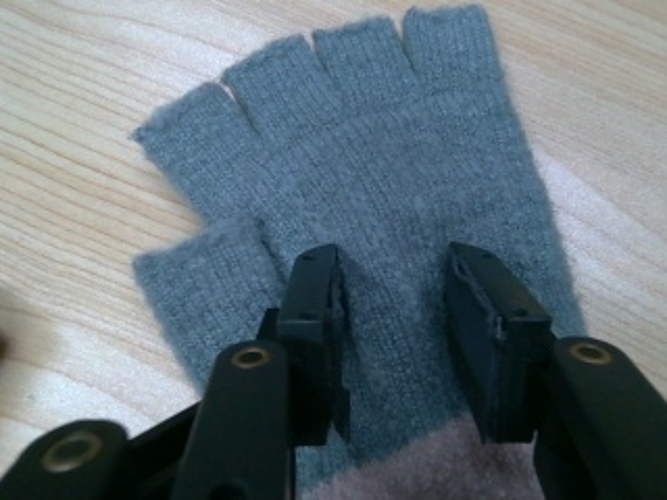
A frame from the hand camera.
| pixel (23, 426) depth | 12 cm |
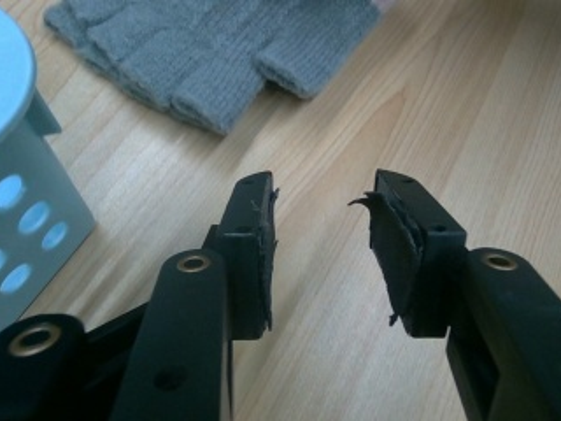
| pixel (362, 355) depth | 14 cm |
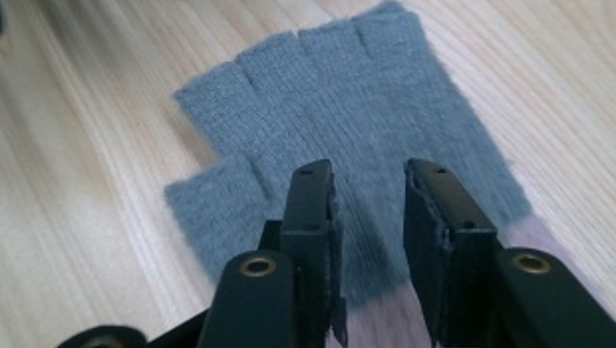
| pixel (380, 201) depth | 14 cm |
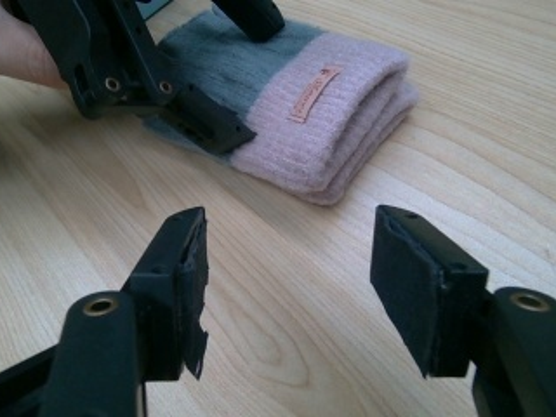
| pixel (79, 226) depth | 20 cm |
